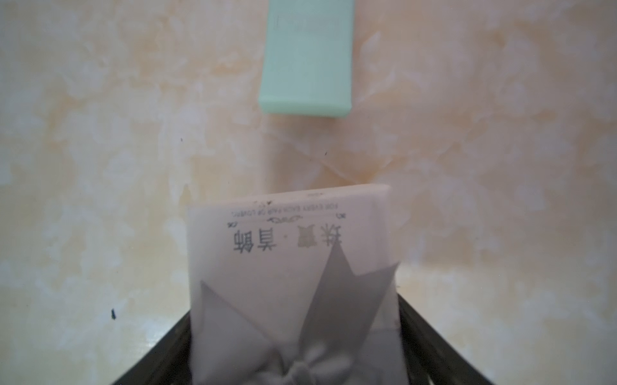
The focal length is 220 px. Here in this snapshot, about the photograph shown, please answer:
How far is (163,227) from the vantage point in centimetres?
14.2

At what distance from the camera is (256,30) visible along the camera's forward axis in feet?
0.485

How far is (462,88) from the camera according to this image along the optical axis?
145 mm

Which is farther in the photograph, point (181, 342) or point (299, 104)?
point (299, 104)

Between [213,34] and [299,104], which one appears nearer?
[299,104]

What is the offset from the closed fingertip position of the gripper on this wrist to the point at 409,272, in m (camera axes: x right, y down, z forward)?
(0.070, 0.002, 0.044)

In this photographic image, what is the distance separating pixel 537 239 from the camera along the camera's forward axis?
140mm

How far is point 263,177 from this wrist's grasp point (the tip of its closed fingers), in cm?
7.7

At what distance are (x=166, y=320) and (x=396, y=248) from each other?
0.155 m

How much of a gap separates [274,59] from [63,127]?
15.2 centimetres

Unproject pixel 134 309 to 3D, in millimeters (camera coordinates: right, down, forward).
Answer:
(-108, 76, 140)

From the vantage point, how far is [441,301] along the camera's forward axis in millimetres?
139

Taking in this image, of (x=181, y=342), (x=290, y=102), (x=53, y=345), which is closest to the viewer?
(x=181, y=342)

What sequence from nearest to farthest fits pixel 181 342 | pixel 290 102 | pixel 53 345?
pixel 181 342
pixel 290 102
pixel 53 345

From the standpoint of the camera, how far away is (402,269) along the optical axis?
14.0 centimetres

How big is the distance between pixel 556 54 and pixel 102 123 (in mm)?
310

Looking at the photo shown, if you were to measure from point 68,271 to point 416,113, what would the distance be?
0.822 feet

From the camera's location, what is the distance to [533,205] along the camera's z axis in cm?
14.1

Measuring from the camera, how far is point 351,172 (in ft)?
0.468

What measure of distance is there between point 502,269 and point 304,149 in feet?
0.482

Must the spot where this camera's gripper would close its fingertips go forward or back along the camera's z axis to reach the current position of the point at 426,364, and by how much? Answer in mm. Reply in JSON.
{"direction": "back", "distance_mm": 29}

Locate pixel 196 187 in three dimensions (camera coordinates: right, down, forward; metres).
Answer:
(-0.069, 0.002, 0.143)

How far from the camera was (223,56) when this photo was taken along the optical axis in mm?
147

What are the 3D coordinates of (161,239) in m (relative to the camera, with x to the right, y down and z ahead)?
(-0.092, 0.033, 0.142)

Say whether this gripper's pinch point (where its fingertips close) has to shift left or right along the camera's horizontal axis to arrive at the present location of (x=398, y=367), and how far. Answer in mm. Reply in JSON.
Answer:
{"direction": "right", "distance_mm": 30}

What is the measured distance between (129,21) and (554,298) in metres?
0.330
